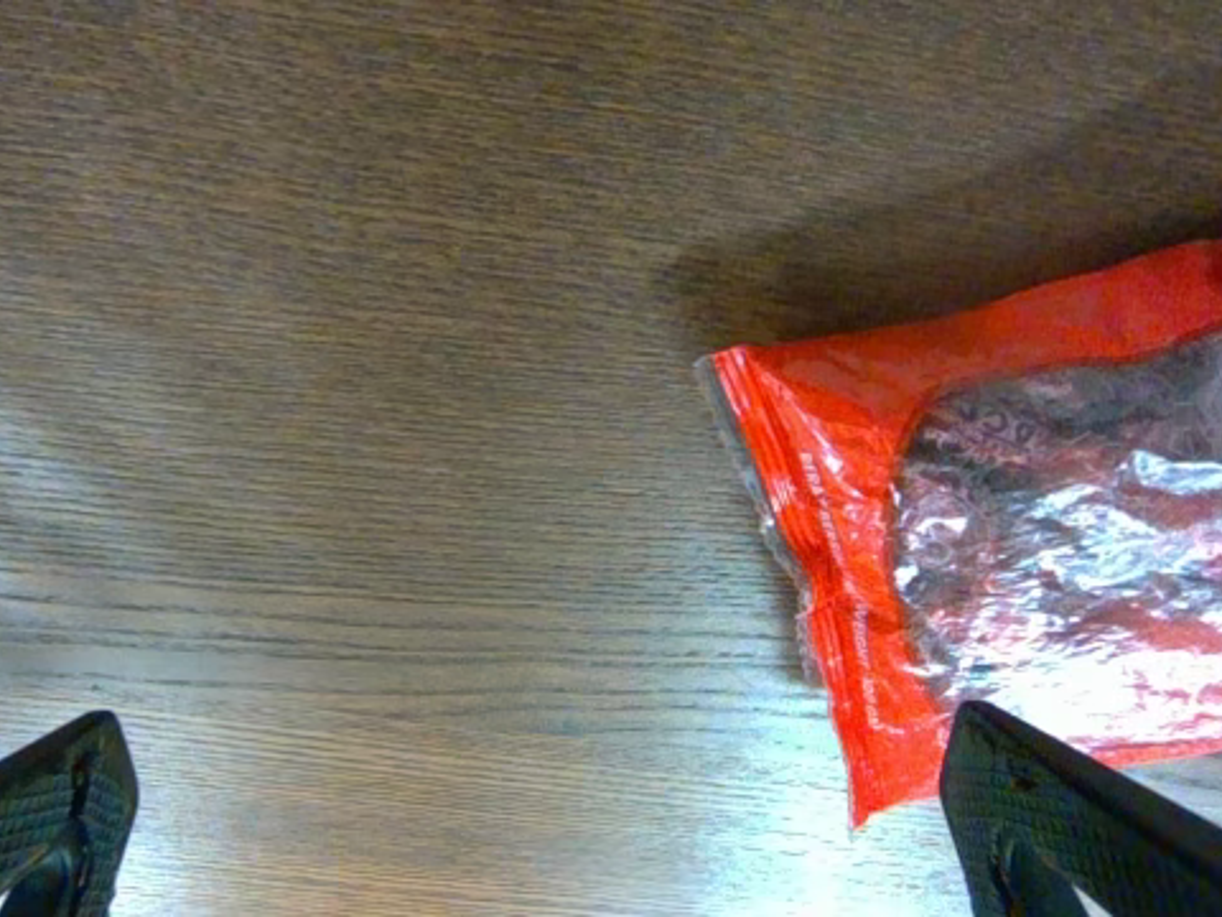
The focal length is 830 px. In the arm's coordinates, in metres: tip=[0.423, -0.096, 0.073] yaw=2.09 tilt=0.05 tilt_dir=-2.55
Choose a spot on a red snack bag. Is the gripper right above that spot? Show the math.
Red snack bag: at (1055, 462)
Where the gripper would land: (541, 468)
Offset right in the image: about 0.080 m
Offset up in the image: about 0.017 m
Image right, in the arm's axes = (cos(yaw), sin(yaw)) = (cos(2.09), sin(2.09)) = (-0.496, 0.868)
Image up, in the arm's axes = (-sin(yaw), cos(yaw)) = (-0.868, -0.496)
Move = offset right * image right + offset up * image up = 0.080 * (-0.496, 0.868) + 0.017 * (-0.868, -0.496) = (-0.054, 0.061) m
New position = tip + move = (0.423, -0.096) + (-0.054, 0.061) = (0.369, -0.035) m
Distance to move = sqrt((-0.054)^2 + 0.061^2) = 0.081 m
Lined up (within 0.02 m)? 0.081 >= 0.02, so no
